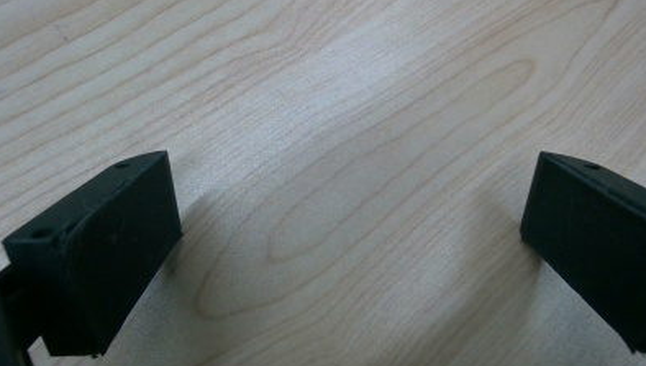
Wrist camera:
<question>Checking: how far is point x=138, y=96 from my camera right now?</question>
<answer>11 centimeters</answer>
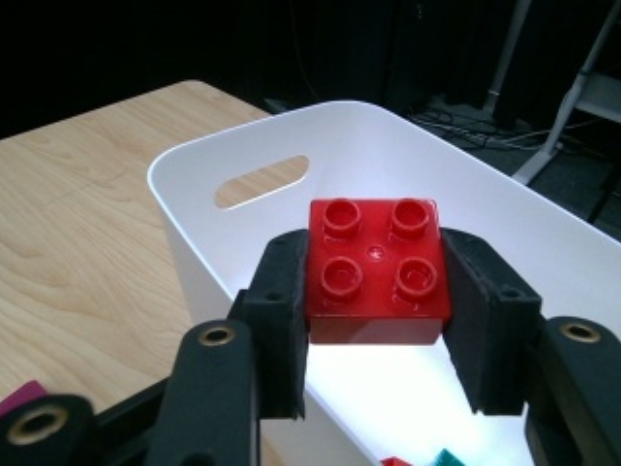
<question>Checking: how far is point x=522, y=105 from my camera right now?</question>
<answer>186 centimeters</answer>
